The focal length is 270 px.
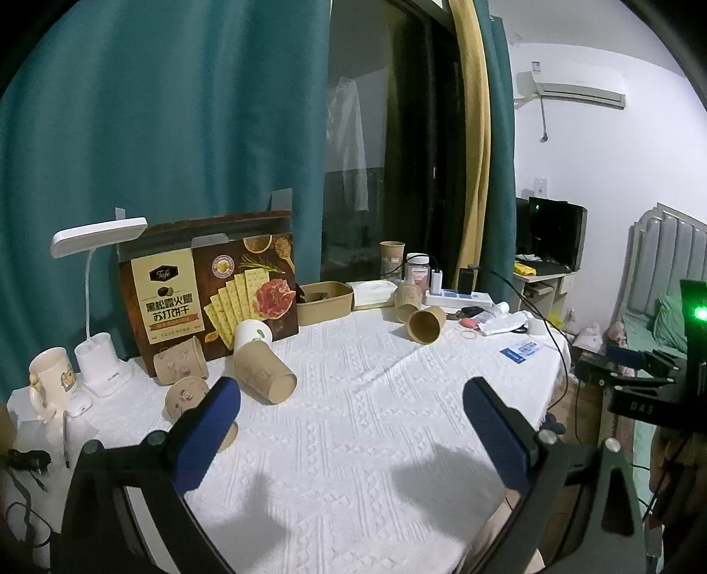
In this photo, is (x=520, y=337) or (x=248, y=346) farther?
(x=520, y=337)

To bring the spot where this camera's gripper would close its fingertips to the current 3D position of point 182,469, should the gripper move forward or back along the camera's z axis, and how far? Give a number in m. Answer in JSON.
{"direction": "back", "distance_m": 0.072}

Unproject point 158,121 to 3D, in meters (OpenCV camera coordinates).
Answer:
(-0.365, -0.344, 0.334)

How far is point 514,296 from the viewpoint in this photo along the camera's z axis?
1.15 metres

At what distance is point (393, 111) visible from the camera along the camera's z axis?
115.9cm

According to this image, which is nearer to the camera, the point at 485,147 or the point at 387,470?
the point at 387,470

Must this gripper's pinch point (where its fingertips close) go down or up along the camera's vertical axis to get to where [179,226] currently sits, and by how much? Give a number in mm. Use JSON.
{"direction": "up", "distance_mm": 153}

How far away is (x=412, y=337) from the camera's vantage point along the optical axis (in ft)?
1.77

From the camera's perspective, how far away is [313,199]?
0.58 meters

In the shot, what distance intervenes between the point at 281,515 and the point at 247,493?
0.149ft

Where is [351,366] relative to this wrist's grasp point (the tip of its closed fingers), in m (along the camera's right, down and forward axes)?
(0.004, 0.079, 0.331)

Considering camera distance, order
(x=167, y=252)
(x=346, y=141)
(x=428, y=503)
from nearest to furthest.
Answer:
(x=428, y=503) → (x=167, y=252) → (x=346, y=141)

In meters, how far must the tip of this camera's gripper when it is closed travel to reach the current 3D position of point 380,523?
0.20

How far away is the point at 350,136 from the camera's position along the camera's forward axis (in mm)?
1348

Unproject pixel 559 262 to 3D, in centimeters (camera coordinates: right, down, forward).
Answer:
(141.9, -26.4, 142.7)

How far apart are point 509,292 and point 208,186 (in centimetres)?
121.6

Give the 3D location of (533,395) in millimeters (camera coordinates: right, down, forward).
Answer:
(303, 157, 355)

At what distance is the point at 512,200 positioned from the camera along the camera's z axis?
38.32 inches

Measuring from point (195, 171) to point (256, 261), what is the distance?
23.8 centimetres

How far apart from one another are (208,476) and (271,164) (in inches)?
22.67

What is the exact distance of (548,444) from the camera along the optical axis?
5.9cm

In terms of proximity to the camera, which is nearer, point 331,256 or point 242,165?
point 242,165

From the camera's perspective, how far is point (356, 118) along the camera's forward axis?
1.29 meters

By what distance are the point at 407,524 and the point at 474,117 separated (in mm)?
1262

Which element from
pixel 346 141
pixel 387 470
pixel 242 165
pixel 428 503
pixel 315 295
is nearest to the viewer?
pixel 428 503

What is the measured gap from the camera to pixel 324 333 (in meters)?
0.58

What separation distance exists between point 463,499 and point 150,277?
52.3cm
